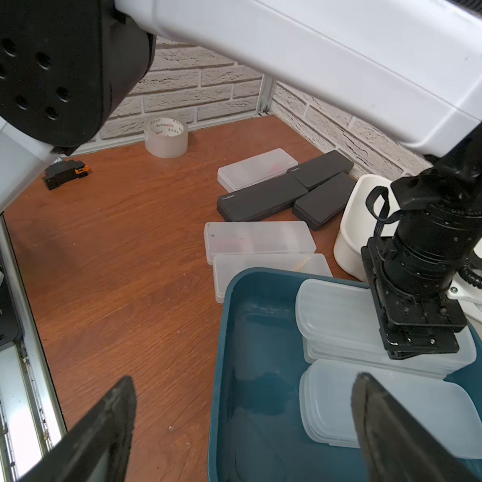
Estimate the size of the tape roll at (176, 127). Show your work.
Real span ≈ 9.0 cm
Opposite edges: (145, 137), (187, 137)
Apparent span = 187 - 145 = 42 px
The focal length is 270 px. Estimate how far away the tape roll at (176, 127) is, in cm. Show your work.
Depth = focal length · real span / apparent span = 270 · 9.0 / 42 = 57.9 cm
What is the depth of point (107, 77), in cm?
12.8
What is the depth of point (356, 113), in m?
0.139
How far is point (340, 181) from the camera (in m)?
0.632
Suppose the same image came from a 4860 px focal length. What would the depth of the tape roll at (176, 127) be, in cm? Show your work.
Depth = focal length · real span / apparent span = 4860 · 9.0 / 42 = 1041.4 cm
